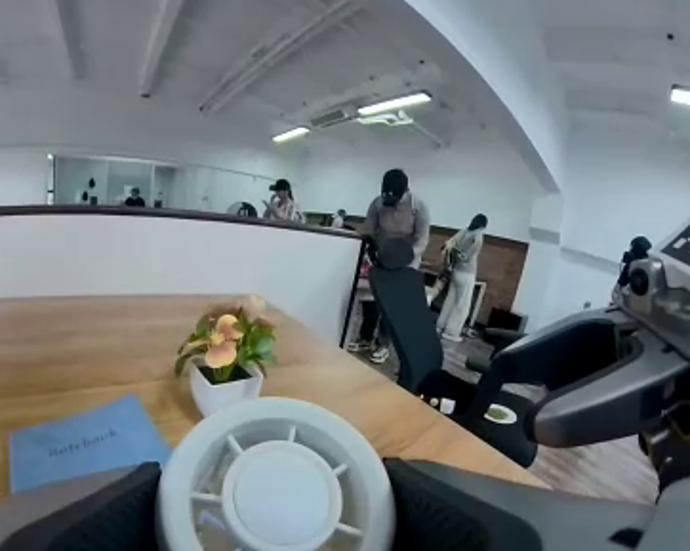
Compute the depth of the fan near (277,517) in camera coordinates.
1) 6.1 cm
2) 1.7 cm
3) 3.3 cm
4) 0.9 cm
1
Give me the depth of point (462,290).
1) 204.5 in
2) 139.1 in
2
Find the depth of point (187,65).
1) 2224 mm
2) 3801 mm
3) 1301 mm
2
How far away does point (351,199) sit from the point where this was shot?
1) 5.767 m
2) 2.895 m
1
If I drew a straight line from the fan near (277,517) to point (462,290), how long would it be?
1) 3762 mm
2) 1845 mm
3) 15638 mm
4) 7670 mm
1
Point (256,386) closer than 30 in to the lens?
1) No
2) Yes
2
